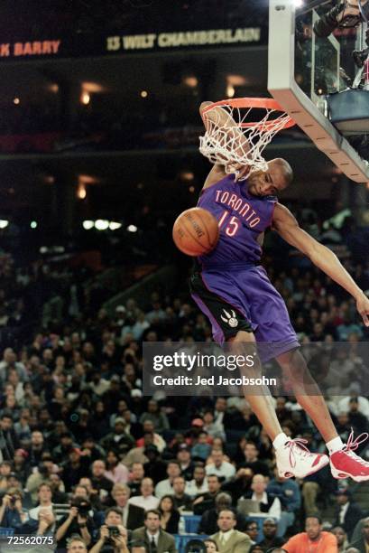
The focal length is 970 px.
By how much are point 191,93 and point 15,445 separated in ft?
28.8

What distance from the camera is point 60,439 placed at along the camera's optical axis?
11.6 m

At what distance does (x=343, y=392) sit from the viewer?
10961 millimetres

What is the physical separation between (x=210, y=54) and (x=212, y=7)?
1379mm

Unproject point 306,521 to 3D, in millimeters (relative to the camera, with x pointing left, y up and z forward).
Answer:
(-1127, -2267, 8961)

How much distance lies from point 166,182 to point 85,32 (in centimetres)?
562

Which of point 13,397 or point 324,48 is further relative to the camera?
point 13,397

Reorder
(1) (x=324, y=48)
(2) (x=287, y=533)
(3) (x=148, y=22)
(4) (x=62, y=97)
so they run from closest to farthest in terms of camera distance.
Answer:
(1) (x=324, y=48)
(2) (x=287, y=533)
(3) (x=148, y=22)
(4) (x=62, y=97)

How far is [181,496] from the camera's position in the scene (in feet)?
32.2

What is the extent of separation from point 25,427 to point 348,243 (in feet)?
20.4

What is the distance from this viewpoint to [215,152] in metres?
5.40

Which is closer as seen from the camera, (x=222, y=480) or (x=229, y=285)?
(x=229, y=285)

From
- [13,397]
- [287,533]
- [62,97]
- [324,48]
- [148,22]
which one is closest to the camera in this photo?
[324,48]

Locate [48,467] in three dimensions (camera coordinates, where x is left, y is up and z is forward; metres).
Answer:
(1.53, -2.14, 10.86)

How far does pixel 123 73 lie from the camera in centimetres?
1778

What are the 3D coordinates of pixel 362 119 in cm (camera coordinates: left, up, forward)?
(-95, 84, 518)

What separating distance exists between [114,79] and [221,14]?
12.0 feet

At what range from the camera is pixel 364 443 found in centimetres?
1012

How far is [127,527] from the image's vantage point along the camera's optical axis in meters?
9.64

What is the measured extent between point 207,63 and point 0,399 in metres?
7.26

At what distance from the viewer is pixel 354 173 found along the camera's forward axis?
566 cm

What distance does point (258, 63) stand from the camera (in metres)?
16.4

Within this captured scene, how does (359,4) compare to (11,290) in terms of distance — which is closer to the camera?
(359,4)
